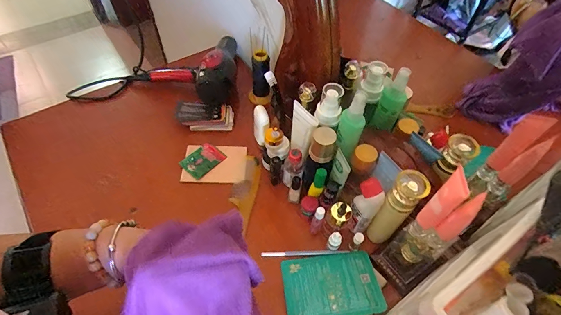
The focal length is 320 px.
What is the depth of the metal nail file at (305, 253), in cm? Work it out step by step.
Edge pixels: (260, 254), (348, 252)
True size ≈ 14.8 cm
Apparent size = √((348 − 260)² + (254 − 252)²) = 88 px
Depth = focal length × true size / apparent size = 320 × 14.8 / 88 = 53.8 cm
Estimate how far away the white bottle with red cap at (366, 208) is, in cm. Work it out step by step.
Edge pixels: (377, 179), (352, 232)
True size ≈ 9.4 cm
Apparent size = √((377 − 352)² + (232 − 179)²) = 59 px
Depth = focal length × true size / apparent size = 320 × 9.4 / 59 = 51.0 cm
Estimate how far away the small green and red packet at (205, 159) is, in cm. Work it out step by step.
Edge pixels: (187, 172), (218, 148)
True size ≈ 7.8 cm
Apparent size = √((218 − 187)² + (172 − 148)²) = 39 px
Depth = focal length × true size / apparent size = 320 × 7.8 / 39 = 64.0 cm
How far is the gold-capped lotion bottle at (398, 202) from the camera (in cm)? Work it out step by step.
Edge pixels: (423, 174), (366, 236)
True size ≈ 13.1 cm
Apparent size = √((423 − 366)² + (236 − 174)²) = 84 px
Depth = focal length × true size / apparent size = 320 × 13.1 / 84 = 49.9 cm
